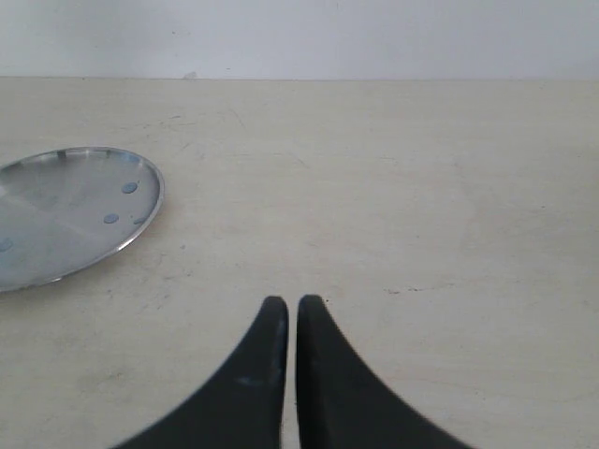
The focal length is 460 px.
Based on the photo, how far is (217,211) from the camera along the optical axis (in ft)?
1.398

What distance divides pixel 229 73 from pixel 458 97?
31.8 centimetres

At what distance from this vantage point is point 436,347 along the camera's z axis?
30.5 centimetres

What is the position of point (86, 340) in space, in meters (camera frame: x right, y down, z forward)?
(-0.144, 0.093, 0.317)

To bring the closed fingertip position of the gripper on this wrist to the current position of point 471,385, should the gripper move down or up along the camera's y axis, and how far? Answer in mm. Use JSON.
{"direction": "down", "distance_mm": 78}

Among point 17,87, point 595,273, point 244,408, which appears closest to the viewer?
point 244,408

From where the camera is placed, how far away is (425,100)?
60.2cm

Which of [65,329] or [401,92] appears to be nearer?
[65,329]

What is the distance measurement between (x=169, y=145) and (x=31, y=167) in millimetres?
140

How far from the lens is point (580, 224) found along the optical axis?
0.400m

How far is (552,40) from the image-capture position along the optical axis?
0.603 m

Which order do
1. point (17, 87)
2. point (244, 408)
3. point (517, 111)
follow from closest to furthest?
point (244, 408) → point (517, 111) → point (17, 87)

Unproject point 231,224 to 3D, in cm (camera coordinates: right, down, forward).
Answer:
(-6.0, 1.7, 41.2)

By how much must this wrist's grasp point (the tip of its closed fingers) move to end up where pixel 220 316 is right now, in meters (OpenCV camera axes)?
(-0.055, 0.048, 0.210)

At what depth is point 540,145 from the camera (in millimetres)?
504

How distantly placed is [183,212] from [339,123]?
0.231 m

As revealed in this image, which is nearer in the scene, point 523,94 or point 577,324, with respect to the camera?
point 577,324

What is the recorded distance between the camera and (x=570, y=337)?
1.013ft

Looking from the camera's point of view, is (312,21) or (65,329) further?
(312,21)

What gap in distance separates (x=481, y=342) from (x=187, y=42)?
0.538m

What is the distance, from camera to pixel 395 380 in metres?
0.287

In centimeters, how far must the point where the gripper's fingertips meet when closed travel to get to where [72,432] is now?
21.9

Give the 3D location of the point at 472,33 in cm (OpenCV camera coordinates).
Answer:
(22.6, -22.4, 60.5)

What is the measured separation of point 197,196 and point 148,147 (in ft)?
0.402

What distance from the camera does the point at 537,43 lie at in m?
0.606

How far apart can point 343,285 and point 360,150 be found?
0.666ft

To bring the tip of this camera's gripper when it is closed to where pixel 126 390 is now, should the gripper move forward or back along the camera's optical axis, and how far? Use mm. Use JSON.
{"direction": "forward", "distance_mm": 167}
